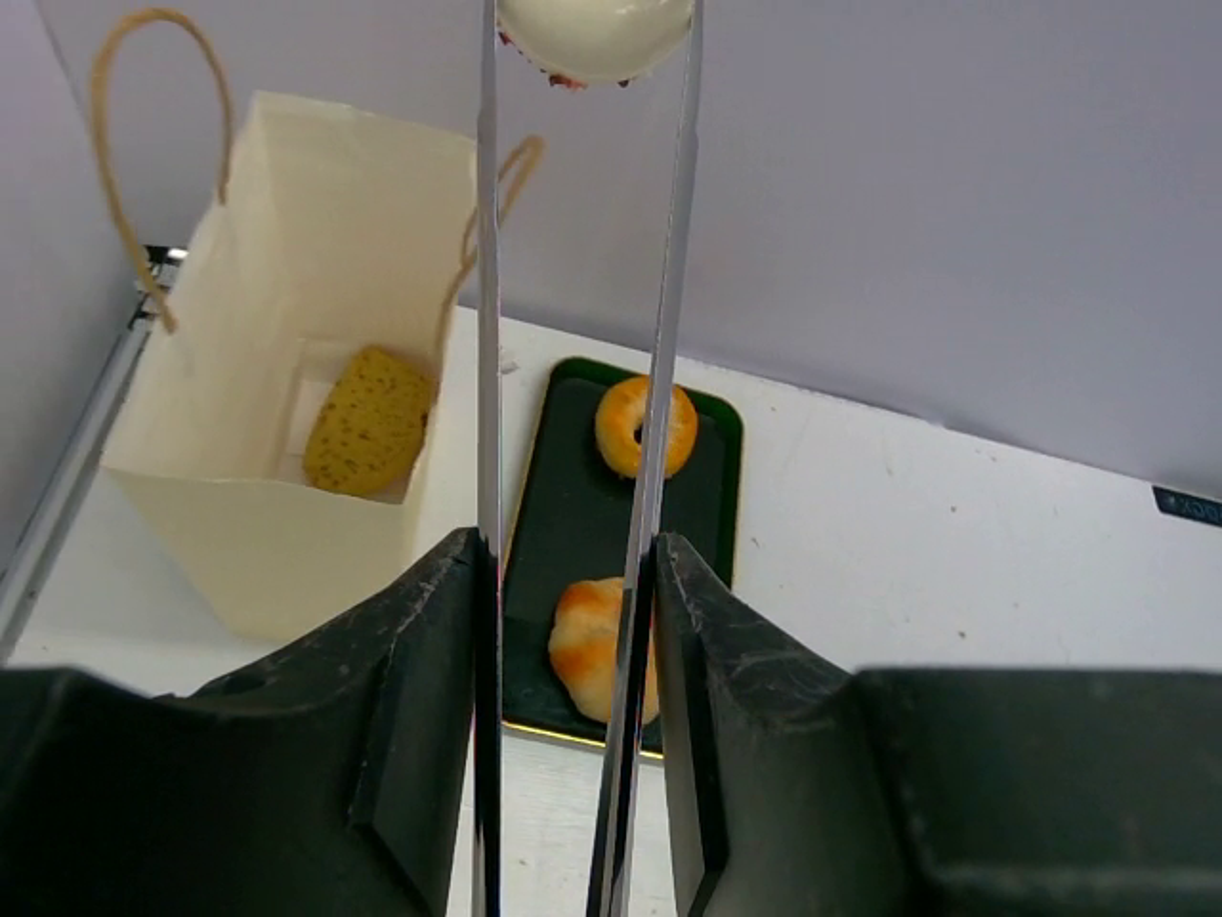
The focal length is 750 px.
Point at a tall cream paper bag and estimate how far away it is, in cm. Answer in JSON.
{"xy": [329, 253], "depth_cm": 47.0}
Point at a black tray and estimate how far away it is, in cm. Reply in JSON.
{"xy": [575, 511], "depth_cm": 60.9}
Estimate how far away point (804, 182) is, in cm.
53.1
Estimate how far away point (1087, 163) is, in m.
0.492
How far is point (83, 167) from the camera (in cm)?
52.3
